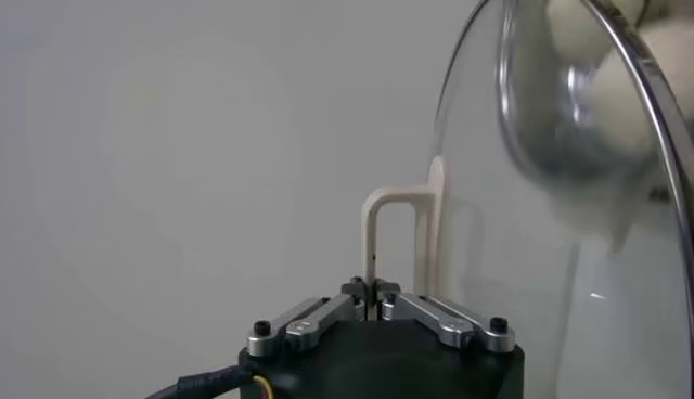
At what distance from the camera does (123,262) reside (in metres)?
0.615

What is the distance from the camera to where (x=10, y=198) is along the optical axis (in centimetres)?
61.0

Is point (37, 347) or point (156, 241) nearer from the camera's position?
point (156, 241)

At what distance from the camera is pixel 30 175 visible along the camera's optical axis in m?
0.599

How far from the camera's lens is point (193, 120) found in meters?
0.566

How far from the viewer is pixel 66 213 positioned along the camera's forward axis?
1.993ft

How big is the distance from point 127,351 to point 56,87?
0.468 meters

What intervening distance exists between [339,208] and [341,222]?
2.3cm

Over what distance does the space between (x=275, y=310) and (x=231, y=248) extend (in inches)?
5.08

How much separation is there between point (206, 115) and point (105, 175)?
0.205 metres

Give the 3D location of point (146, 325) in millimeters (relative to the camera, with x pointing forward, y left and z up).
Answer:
(631, 363, -219)

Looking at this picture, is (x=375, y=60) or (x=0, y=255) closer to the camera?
(x=375, y=60)

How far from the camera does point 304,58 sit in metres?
0.533

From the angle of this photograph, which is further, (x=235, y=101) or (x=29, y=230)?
(x=29, y=230)

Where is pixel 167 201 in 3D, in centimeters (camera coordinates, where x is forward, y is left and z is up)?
(59.1, 30.5, 0.3)

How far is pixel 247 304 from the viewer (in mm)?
610

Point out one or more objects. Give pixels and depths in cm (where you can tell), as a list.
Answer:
- handle (395, 229): 57.2 cm
- glass lid (564, 239)

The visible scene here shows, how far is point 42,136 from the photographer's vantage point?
0.586 metres
